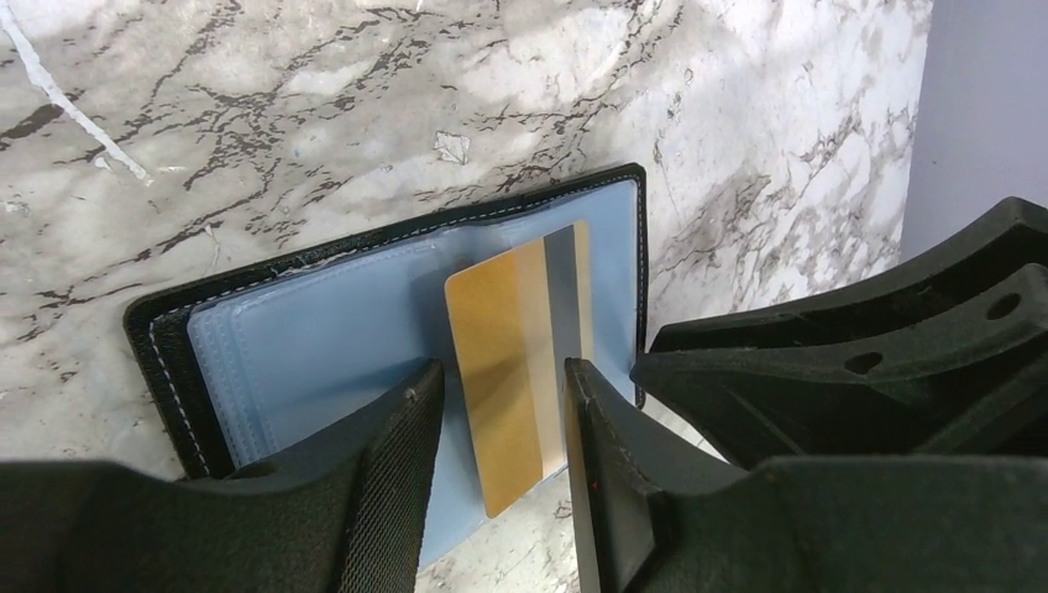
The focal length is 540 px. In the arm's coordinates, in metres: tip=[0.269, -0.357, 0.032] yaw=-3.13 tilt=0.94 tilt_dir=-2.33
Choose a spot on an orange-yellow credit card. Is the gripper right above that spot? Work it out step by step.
Orange-yellow credit card: pixel (518, 297)
Where the gripper would land: (488, 363)
Gap right in the picture ≈ 0.011 m
Gap up in the picture ≈ 0.018 m
Picture right, in the arm's axes = (cos(yaw), sin(yaw)) = (cos(-3.13), sin(-3.13)) = (-1.000, -0.012)
Picture up, in the arm's axes = (-sin(yaw), cos(yaw)) = (0.012, -1.000)
Move = gap right × picture right + gap up × picture up = 0.011 × (-1.000, -0.012) + 0.018 × (0.012, -1.000) = (-0.011, -0.018) m
Target = tip + move = (0.269, -0.357) + (-0.011, -0.018) = (0.258, -0.375) m
Distance to move = √((-0.011)² + (-0.018)²) = 0.021 m
Lined up (within 0.02 m)? 0.021 ≥ 0.02, so no
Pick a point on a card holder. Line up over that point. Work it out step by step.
Card holder: pixel (274, 342)
Where the gripper would land: (488, 363)
Gap right in the picture ≈ -0.054 m
Gap up in the picture ≈ 0.017 m
Picture right, in the arm's axes = (cos(yaw), sin(yaw)) = (cos(-3.13), sin(-3.13)) = (-1.000, -0.012)
Picture up, in the arm's axes = (-sin(yaw), cos(yaw)) = (0.012, -1.000)
Move = gap right × picture right + gap up × picture up = -0.054 × (-1.000, -0.012) + 0.017 × (0.012, -1.000) = (0.054, -0.016) m
Target = tip + move = (0.269, -0.357) + (0.054, -0.016) = (0.323, -0.373) m
Distance to move = √(0.054² + (-0.016)²) = 0.056 m
Lined up already (within 0.02 m)? 0.056 ≥ 0.02, so no
